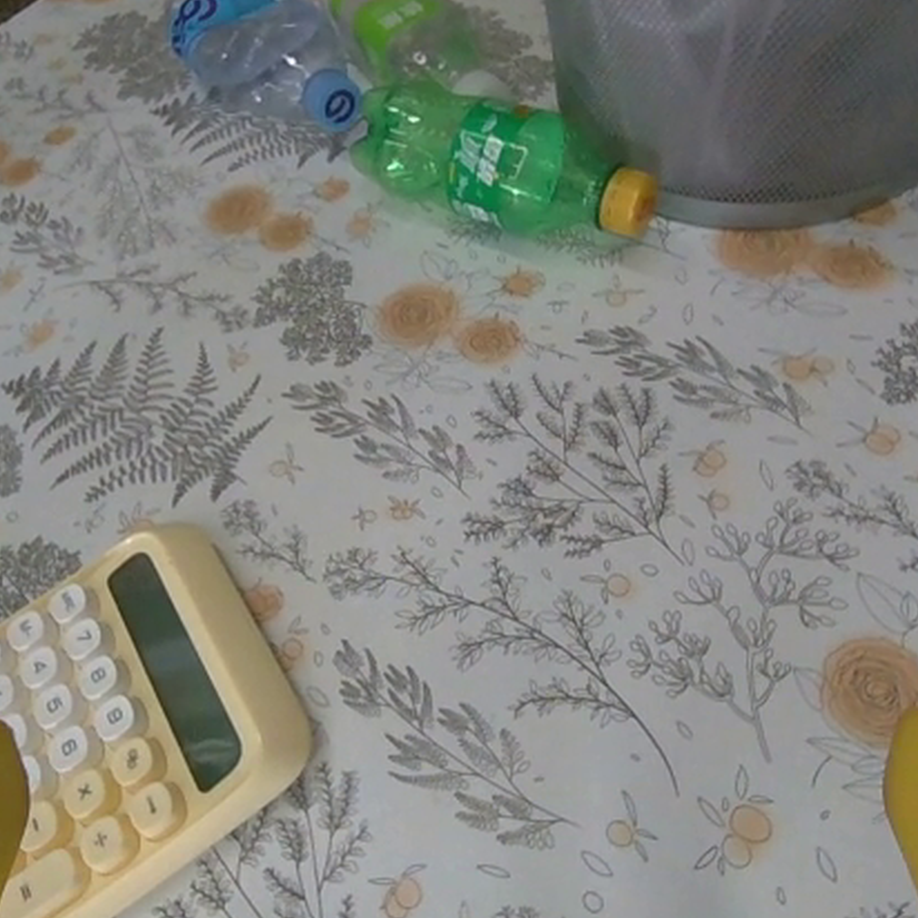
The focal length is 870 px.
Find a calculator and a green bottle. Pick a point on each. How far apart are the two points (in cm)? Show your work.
Calculator: pixel (143, 698), depth ≈ 32.2 cm
Green bottle: pixel (500, 163), depth ≈ 41.1 cm
Gap in the image plane ≈ 26.4 cm
Depth gap = 41.1 − 32.2 = 8.9 cm
Total distance = √(gap in the image plane² + depth gap²) = √(26.4² + 8.9²) = 27.9 cm
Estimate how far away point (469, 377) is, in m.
0.409
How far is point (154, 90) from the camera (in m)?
0.599
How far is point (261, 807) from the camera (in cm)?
30.2
